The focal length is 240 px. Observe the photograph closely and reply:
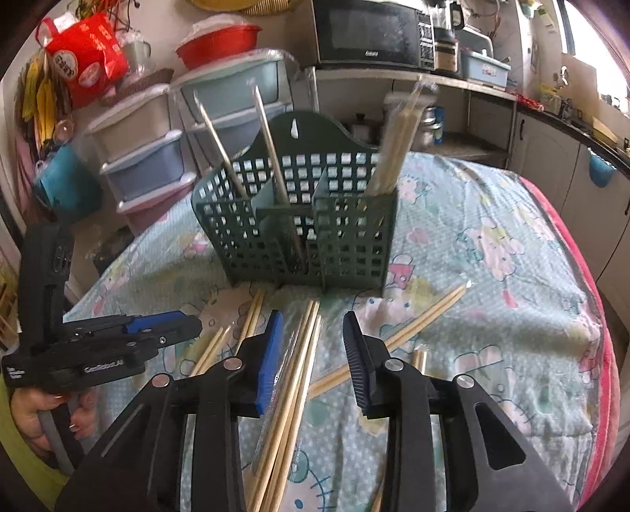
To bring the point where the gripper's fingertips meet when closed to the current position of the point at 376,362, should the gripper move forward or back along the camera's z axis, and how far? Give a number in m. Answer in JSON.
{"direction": "back", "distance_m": 0.047}

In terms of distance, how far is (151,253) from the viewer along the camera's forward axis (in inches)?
13.20

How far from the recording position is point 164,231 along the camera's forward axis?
37.8cm

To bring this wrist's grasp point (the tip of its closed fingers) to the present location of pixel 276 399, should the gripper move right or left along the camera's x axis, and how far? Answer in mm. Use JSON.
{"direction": "left", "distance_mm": 29}

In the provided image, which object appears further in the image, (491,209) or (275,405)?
(491,209)

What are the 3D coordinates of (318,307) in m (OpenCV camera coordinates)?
(0.005, 0.045, 0.221)

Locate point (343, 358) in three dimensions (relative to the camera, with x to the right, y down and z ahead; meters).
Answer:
(0.026, 0.082, 0.189)

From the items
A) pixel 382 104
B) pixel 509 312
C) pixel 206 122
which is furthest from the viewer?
pixel 382 104

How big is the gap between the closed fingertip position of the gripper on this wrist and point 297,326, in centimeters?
8.7

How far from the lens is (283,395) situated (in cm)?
16.5

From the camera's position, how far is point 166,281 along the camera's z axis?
28.0 centimetres

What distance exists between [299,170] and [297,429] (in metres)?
0.23

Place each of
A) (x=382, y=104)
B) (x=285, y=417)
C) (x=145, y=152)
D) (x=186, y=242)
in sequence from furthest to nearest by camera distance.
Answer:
(x=382, y=104) → (x=145, y=152) → (x=186, y=242) → (x=285, y=417)

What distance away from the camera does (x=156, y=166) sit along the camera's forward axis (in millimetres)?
625

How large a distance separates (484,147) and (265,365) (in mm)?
1493

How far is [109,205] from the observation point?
85.4cm

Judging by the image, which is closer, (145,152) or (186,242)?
(186,242)

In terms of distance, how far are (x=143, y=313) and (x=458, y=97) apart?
1735 mm

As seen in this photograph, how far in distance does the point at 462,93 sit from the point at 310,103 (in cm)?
118.0

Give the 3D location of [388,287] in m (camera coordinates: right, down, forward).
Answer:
(0.077, 0.028, 0.235)

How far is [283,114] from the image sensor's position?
0.20m

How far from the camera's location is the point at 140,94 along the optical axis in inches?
17.92

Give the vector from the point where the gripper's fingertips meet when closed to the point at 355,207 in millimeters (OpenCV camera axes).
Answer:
(30, -75, 45)

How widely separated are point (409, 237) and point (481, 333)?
0.15 metres

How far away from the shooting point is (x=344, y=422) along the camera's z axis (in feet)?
0.48

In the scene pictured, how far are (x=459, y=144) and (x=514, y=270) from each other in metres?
1.12

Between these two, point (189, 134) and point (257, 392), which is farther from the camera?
point (189, 134)
